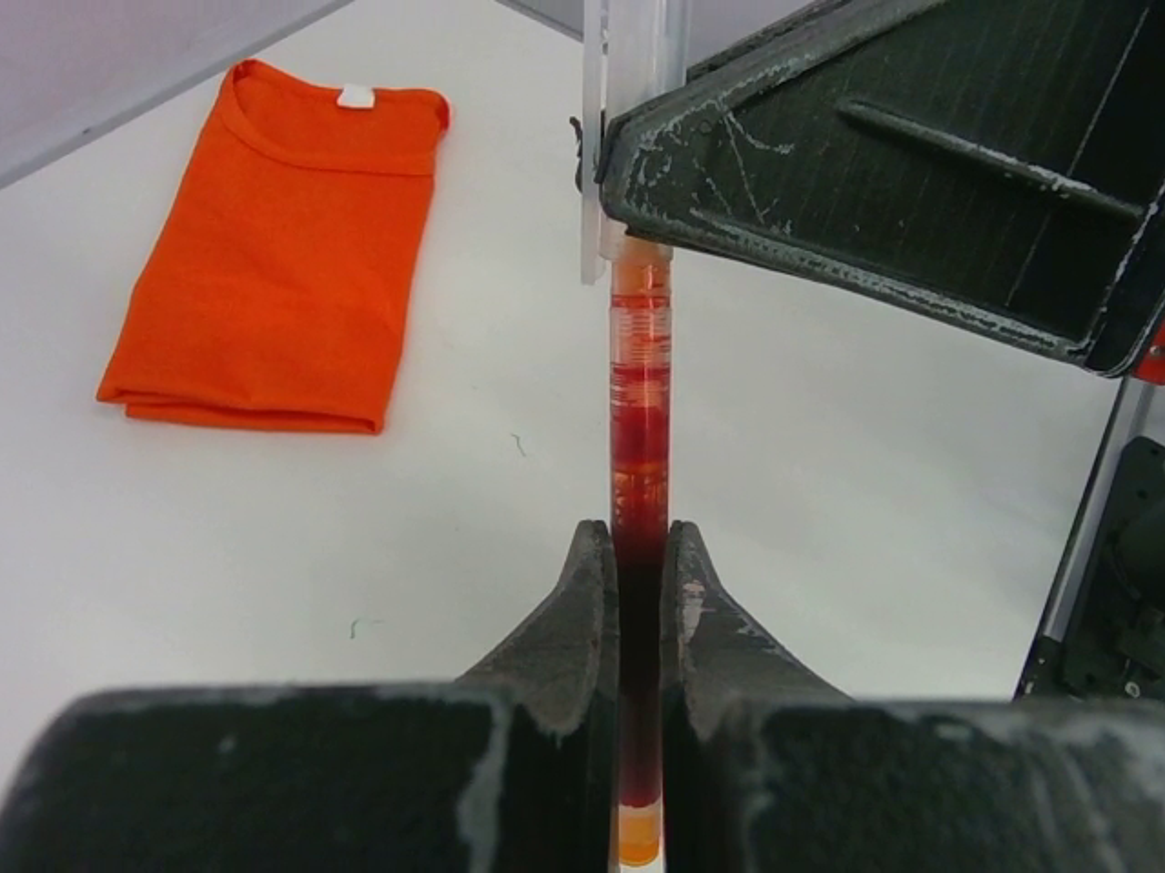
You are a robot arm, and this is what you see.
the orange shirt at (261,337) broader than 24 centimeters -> No
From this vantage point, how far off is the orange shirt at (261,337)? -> 18.0 inches, roughly.
